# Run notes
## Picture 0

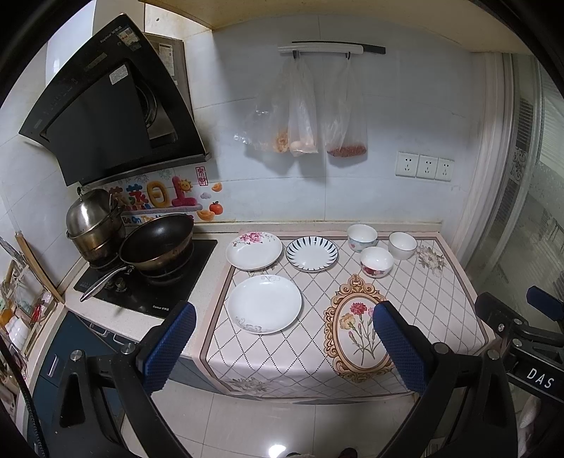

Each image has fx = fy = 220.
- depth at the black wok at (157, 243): 77.4 centimetres
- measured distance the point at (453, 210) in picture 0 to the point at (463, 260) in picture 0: 22.3 centimetres
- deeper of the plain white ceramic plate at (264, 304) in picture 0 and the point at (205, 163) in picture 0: The point at (205, 163) in picture 0
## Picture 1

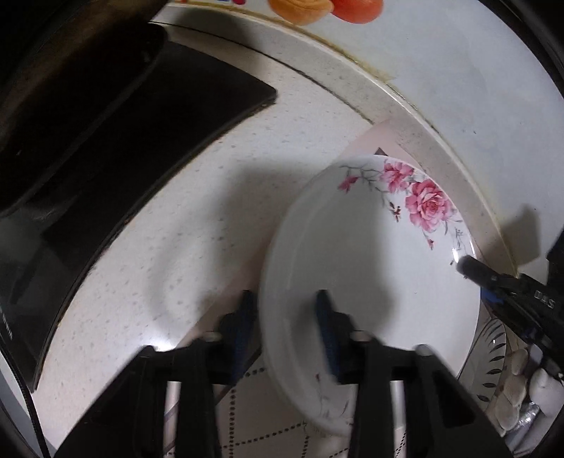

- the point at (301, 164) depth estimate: 18.1 centimetres
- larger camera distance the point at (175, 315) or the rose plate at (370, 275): The rose plate at (370, 275)
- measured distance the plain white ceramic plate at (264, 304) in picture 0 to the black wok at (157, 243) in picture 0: 51.5 centimetres
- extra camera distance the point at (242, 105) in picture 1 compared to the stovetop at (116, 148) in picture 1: 4.3 centimetres
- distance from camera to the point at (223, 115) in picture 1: 17.1 centimetres
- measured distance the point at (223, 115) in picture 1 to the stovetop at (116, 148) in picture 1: 10.3 centimetres
